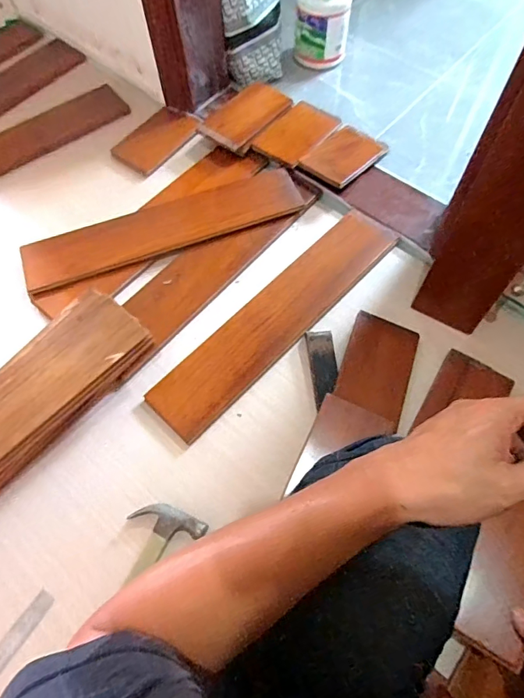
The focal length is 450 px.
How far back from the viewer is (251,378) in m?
0.875

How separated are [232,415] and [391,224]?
1.901ft

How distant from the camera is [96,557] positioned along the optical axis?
762 millimetres

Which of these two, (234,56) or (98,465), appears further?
(234,56)

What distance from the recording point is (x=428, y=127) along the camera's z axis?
121.6cm

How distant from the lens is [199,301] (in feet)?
3.178

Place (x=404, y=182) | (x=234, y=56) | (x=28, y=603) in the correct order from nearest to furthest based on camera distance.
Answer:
1. (x=28, y=603)
2. (x=404, y=182)
3. (x=234, y=56)

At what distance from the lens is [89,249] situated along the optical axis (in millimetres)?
1032

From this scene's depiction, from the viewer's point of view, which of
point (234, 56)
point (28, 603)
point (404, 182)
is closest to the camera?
point (28, 603)

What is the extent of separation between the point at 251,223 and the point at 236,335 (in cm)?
28.3

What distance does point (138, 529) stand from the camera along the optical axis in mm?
751

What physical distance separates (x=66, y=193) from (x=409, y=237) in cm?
83.3

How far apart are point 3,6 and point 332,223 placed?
4.138ft

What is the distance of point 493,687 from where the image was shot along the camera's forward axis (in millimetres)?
660

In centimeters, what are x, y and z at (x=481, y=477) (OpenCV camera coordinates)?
(13.9, 8.2, 28.7)

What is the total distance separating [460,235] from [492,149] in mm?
153

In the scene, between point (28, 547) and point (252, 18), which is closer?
point (28, 547)

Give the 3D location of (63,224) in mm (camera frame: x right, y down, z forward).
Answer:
(-465, -291, 1059)

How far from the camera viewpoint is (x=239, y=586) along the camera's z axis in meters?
0.315

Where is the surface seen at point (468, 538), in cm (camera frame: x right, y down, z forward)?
(16.4, 15.0, 35.9)

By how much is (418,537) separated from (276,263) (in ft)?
2.450

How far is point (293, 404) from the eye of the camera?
876 mm

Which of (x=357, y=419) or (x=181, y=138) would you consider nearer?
(x=357, y=419)
